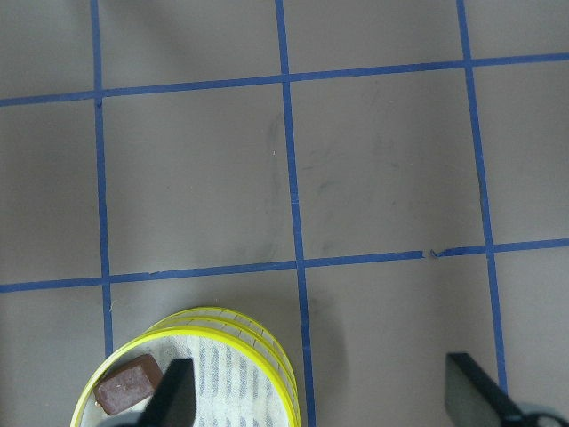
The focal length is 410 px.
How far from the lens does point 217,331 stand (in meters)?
0.401

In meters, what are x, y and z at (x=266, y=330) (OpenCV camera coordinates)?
(-0.029, 0.147, 0.505)

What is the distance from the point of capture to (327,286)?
51.6 centimetres

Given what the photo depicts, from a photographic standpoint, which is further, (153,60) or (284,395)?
(153,60)

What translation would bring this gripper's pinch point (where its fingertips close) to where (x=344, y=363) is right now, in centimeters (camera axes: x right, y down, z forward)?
(5.7, 13.0, 35.1)

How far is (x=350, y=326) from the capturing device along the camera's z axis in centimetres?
51.3

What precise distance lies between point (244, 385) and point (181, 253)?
181 mm

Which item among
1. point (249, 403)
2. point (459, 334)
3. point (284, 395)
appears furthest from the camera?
point (459, 334)

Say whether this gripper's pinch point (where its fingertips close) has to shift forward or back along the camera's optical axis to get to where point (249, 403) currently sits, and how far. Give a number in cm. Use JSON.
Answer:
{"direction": "forward", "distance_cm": 26.4}

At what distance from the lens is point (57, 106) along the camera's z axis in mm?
529

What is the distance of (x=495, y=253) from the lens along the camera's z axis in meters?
0.517

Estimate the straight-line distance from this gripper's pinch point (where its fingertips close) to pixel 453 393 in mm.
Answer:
49

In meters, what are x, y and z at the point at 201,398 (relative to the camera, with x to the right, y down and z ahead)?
(-0.092, 0.194, 0.425)

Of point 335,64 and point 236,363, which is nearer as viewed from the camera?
point 236,363

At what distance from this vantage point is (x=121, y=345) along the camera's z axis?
51.2cm

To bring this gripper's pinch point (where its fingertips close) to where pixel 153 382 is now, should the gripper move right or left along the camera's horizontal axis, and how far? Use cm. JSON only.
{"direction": "left", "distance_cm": 14.6}

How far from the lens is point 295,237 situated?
51.9 cm

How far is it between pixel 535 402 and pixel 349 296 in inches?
10.42

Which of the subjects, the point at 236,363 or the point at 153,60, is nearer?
the point at 236,363

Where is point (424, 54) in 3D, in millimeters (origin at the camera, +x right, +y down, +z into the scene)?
(174, -202, 531)

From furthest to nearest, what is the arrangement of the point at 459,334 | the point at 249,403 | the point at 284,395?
the point at 459,334 → the point at 249,403 → the point at 284,395

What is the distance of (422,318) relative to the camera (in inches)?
20.20

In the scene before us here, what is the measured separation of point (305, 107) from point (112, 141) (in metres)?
0.251

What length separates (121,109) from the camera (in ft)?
1.735

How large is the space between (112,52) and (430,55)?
0.413 m

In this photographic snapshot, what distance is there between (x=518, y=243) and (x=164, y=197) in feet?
1.481

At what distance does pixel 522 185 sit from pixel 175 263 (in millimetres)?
451
